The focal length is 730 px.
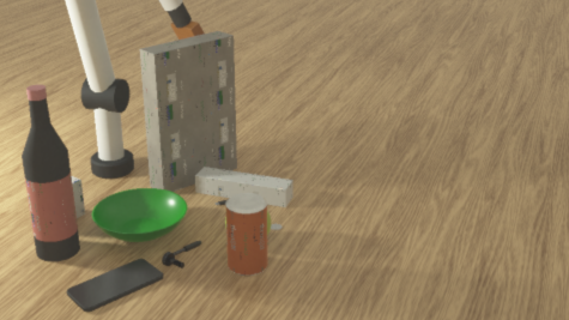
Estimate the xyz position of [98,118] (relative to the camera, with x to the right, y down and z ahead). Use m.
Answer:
(-0.381, -0.086, 1.473)

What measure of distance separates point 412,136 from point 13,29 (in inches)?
65.76

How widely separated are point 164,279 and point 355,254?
324 millimetres

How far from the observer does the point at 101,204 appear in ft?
4.354

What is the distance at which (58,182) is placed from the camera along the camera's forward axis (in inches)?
45.93

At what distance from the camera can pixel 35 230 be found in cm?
120.4

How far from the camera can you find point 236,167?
155.7 centimetres

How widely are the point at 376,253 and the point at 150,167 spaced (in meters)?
0.487

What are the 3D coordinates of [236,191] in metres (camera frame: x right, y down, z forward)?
(-0.094, 0.061, 1.424)

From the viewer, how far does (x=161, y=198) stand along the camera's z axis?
1.373 meters

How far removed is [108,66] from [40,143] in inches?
12.75

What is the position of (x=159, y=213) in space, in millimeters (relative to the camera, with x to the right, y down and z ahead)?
(-233, 101, 1359)

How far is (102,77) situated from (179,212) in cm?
32.2

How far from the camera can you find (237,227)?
1152mm

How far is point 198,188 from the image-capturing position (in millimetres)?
1451

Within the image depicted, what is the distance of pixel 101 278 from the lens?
3.814ft

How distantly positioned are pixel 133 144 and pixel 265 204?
0.614m

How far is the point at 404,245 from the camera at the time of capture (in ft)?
4.223
